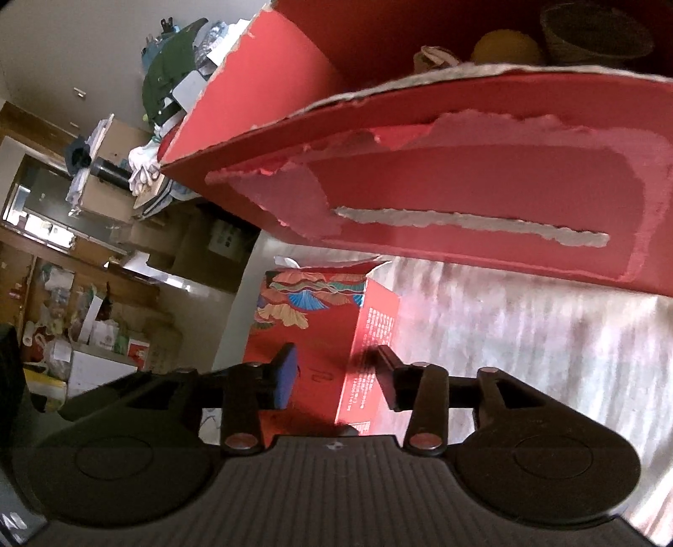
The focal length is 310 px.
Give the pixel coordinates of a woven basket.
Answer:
[597,30]

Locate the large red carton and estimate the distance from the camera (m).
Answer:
[462, 180], 0.090 m

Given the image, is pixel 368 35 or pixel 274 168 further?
pixel 368 35

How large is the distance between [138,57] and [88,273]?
188.3 cm

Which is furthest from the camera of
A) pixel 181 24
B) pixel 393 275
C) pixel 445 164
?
pixel 181 24

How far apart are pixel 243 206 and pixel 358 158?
0.12 m

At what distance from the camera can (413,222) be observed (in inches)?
5.38

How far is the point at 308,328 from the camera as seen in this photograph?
0.15m

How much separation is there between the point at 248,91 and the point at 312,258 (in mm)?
147

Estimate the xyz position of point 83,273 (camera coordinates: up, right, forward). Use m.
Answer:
(-0.006, -1.995, 1.887)

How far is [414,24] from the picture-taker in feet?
0.64

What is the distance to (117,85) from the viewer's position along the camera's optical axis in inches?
36.01

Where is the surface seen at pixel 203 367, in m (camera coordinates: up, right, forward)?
(-0.548, -0.772, 1.656)

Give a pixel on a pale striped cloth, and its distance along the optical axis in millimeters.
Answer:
[525,336], 140 millimeters

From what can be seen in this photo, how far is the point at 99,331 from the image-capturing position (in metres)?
1.56

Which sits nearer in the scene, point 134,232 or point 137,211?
point 137,211

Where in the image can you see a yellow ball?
(504, 46)

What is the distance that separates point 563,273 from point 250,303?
0.832ft

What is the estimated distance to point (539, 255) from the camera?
11.9 centimetres

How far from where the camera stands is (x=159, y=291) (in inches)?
94.88

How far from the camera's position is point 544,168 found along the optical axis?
0.220ft
